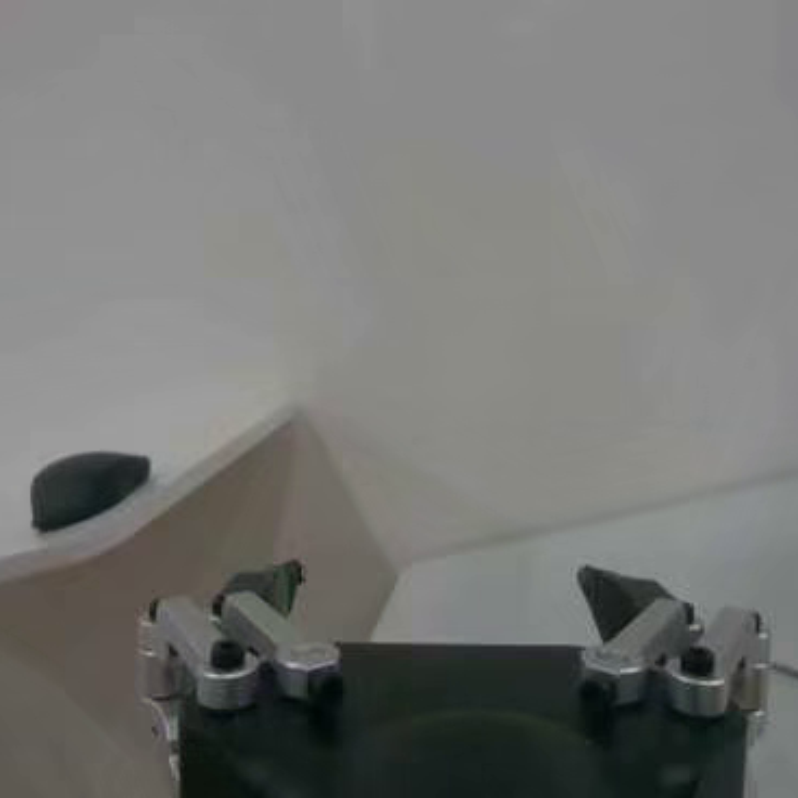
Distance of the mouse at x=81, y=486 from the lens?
48.3 centimeters
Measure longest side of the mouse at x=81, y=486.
8.8 centimeters
